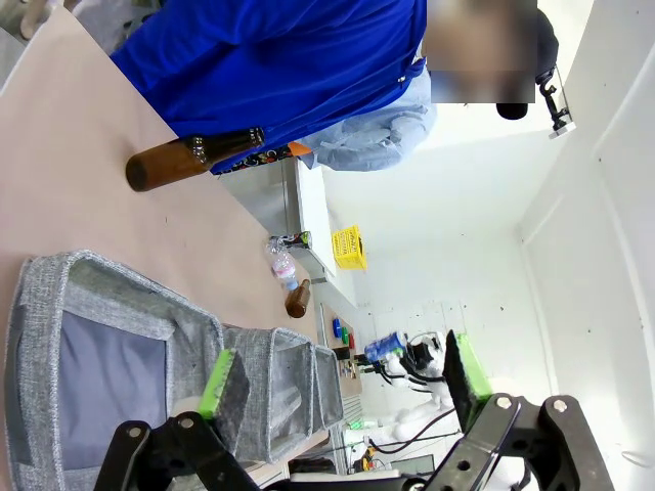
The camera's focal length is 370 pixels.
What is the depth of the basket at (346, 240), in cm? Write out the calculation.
Actual span ≈ 27.4 cm
Edges: (343, 230), (353, 269)
Span in the image = √((353 − 343)² + (269 − 230)²) = 40 px
Depth = focal length × actual span ÷ span in the image = 370 × 27.4 ÷ 40 = 253.4 cm
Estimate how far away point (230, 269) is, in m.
0.720
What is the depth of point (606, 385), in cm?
209.0
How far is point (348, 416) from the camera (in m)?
2.272
